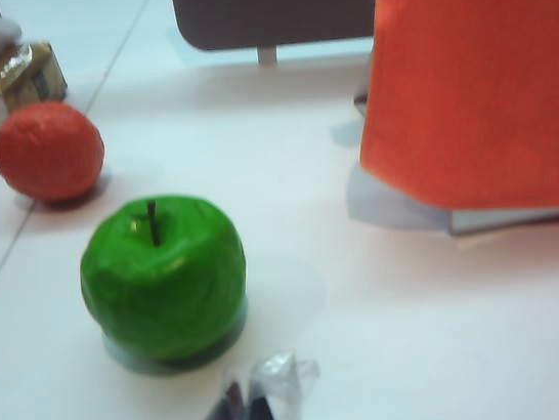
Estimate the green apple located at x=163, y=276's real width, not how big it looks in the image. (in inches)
About 3.1 in.
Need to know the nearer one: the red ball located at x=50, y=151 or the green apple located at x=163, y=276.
The green apple.
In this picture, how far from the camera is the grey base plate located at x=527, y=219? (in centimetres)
About 31.2 cm.
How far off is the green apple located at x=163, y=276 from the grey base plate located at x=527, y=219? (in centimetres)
About 24.1 cm.
